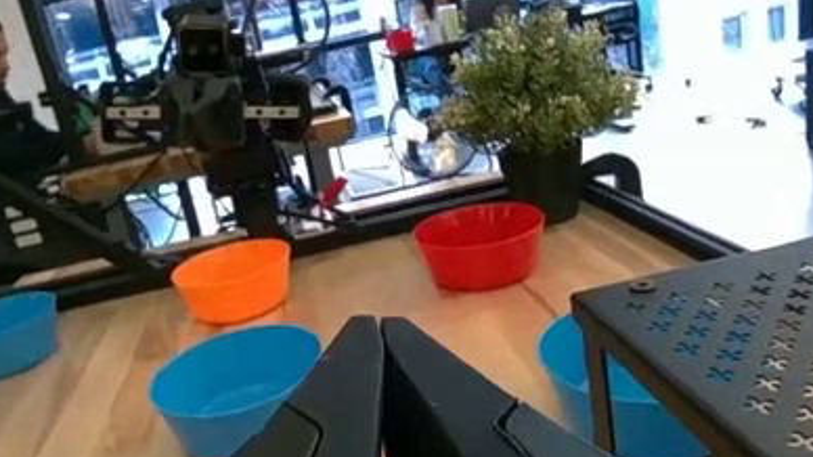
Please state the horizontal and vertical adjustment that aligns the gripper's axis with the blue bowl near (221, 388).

Left by 89 mm, down by 220 mm

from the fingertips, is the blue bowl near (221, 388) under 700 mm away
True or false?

True

